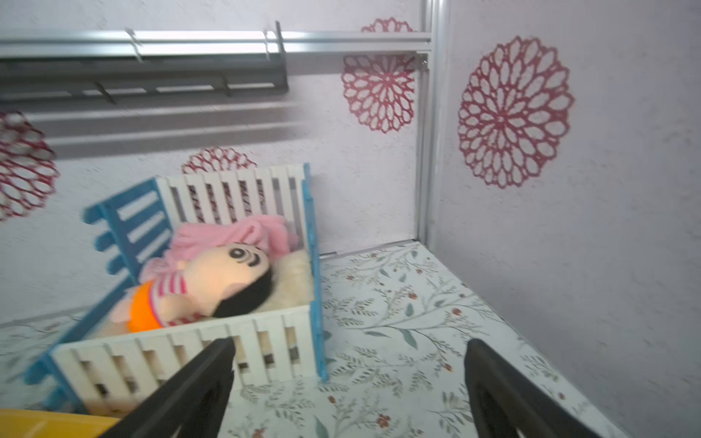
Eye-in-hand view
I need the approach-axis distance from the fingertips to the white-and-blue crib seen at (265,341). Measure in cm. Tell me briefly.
13.9 cm or so.
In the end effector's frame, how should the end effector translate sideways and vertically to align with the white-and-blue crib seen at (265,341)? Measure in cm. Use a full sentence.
Move the gripper 10.1 cm to the left and 17.4 cm down.
